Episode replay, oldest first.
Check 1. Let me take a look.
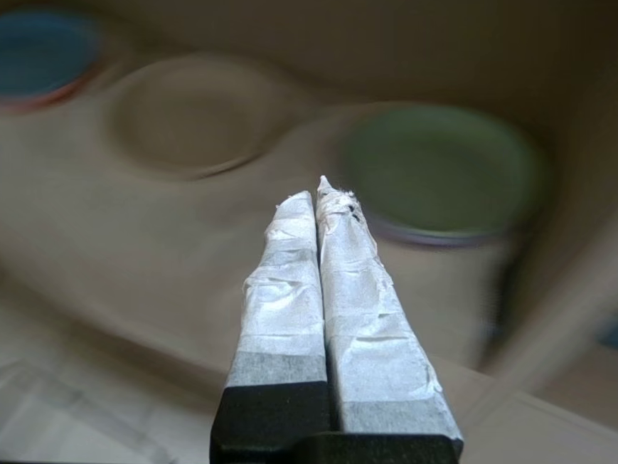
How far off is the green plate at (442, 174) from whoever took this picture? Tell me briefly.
Looks like 46.0 cm.
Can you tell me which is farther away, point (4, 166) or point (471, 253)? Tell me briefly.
I think point (4, 166).
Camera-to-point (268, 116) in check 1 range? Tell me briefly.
Estimated at 56.0 cm.
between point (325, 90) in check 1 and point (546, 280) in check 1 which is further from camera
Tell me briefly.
Point (325, 90) in check 1 is deeper.
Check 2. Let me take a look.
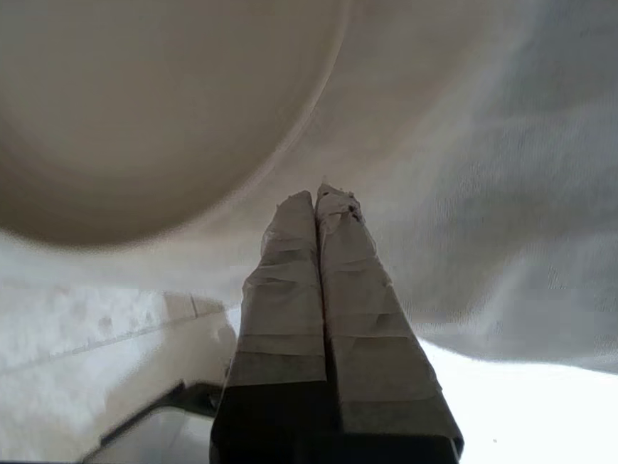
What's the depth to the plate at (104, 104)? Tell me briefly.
Roughly 18.0 cm from the viewpoint.
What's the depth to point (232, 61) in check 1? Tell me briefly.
Roughly 62.7 cm.
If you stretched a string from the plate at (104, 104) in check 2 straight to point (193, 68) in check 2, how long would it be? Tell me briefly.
They're about 4.1 cm apart.
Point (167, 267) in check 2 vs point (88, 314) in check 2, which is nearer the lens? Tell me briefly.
It's point (167, 267) in check 2.
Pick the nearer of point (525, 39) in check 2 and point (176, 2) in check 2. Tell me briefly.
Looks like point (525, 39) in check 2.
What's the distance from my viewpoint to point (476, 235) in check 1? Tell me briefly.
40.8 cm.
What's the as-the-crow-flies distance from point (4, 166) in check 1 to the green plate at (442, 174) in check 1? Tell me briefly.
Straight line: 50.7 cm.
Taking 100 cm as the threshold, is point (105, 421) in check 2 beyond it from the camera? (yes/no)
No
